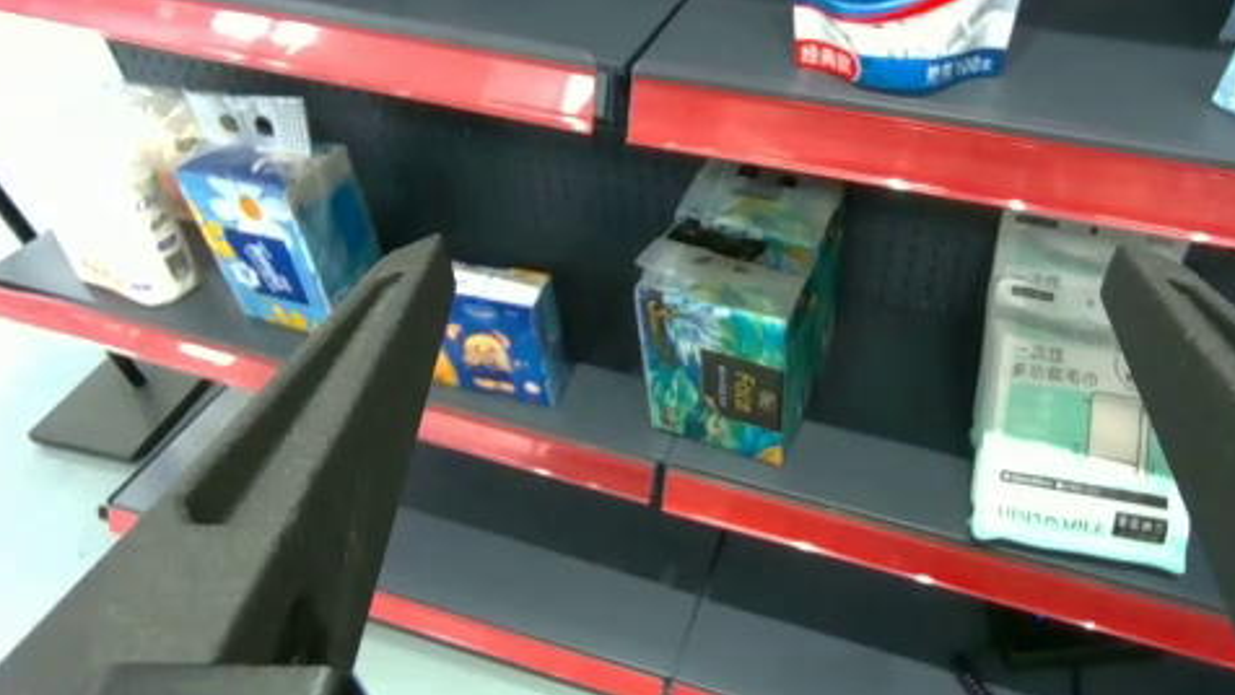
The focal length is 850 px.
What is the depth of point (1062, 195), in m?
0.465
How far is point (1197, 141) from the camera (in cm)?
45.4
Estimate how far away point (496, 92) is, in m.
0.535
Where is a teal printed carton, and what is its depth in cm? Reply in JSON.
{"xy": [281, 213], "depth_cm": 75.0}
